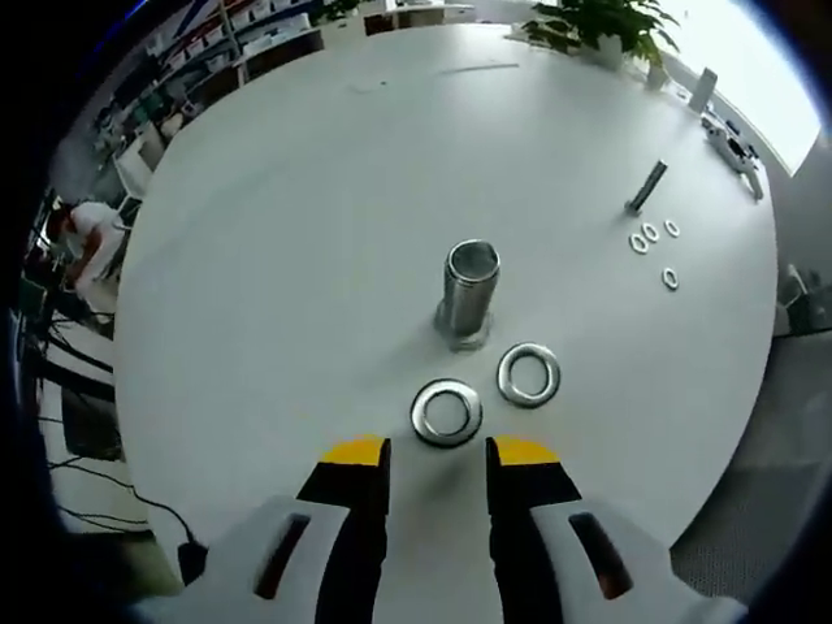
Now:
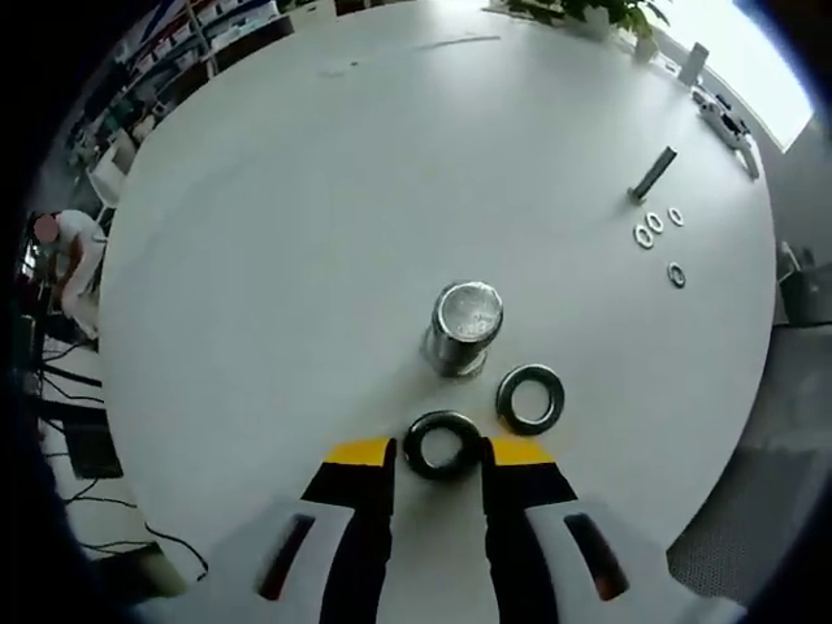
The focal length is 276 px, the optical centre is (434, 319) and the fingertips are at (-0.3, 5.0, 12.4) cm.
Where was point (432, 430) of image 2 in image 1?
[437, 397]
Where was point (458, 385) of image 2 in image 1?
[462, 356]
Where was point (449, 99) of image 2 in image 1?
[467, 119]
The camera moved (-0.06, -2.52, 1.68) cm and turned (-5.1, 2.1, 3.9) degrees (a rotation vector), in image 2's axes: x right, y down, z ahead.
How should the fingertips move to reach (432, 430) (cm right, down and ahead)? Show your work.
Same point in image 1: (437, 397)
Lens distortion: small
Without the rotation = (437, 397) rotated by (5.1, -2.1, -3.9) degrees = (431, 371)
Parallax in y = 371 - 430 = -59 px
Pixels from centre = 371 - 319 = 52 px
Depth = (focal length × move down - pixels from centre × move ahead) / parallax = (276 × (-2.52) - 52 × 1.68) / (-59) = (-695.52 - 87.36) / (-59) = -782.88 / (-59) = 13.3 cm
Right of the camera ≈ -0.1 cm
Down from the camera ≈ 5.7 cm
Offset = (right, down, depth) - fingertips = (-0.1, 5.7, 13.3) - (-0.3, 5.0, 12.4) = (0.2, 0.7, 0.9) cm
Is that point where the fingertips would close? maybe
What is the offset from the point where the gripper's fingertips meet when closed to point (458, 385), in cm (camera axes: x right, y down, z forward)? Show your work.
Same point in image 1: (462, 356)
Lens distortion: small
Without the rotation = (462, 356) rotated by (5.1, -2.1, -3.9) degrees = (453, 330)
Parallax in y = 330 - 385 = -55 px
Pixels from centre = 330 - 319 = 11 px
Depth = (focal length × move down - pixels from centre × move ahead) / parallax = (276 × (-2.52) - 11 × 1.68) / (-55) = (-695.52 - 18.48) / (-55) = -714 / (-55) = 13.0 cm
Right of the camera = (x - centre x) × depth / focal length = (458 - 434) × 13.0 / 276 = 1.1 cm
Down from the camera = (y - centre y) × depth / focal length = (385 - 319) × 13.0 / 276 = 3.1 cm
Offset = (right, down, depth) - fingertips = (1.1, 3.1, 13.0) - (-0.3, 5.0, 12.4) = (1.4, -1.9, 0.6) cm
Is that point where the fingertips would close? no
